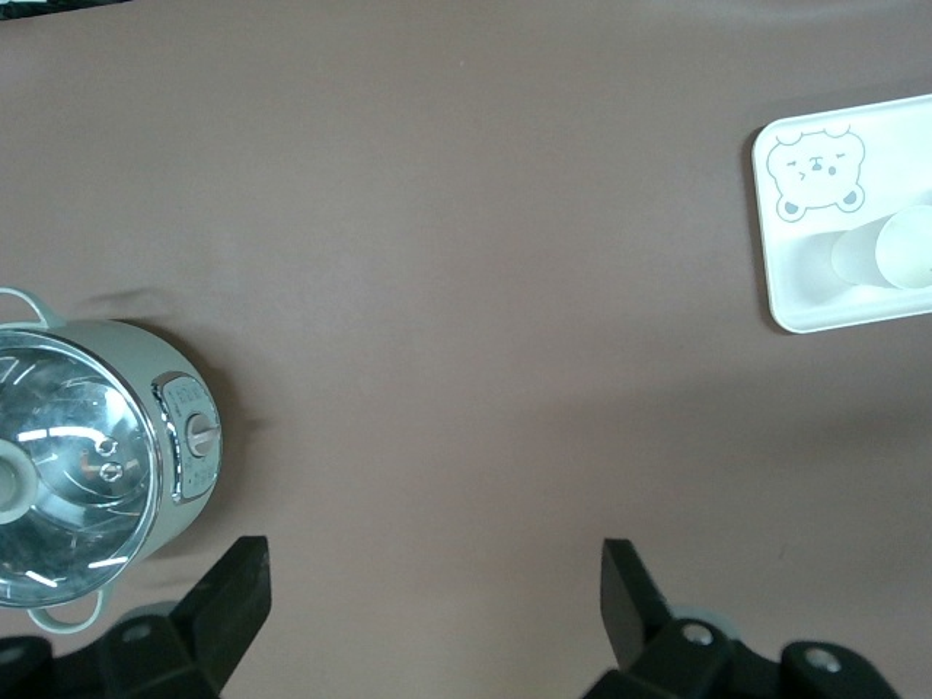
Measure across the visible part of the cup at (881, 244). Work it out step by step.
True span ~ 6.1 cm
Edge pixels: (881, 219), (881, 286)
Span in the image = 286 - 219 = 67 px
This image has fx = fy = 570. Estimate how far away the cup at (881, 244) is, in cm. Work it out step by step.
Distance = focal length * true span / span in the image = 570 * 6.1 / 67 = 51.9 cm
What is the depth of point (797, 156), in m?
0.580
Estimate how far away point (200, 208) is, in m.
0.588
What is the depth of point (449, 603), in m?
0.625
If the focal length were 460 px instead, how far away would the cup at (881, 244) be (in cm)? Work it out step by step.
Distance = focal length * true span / span in the image = 460 * 6.1 / 67 = 41.9 cm
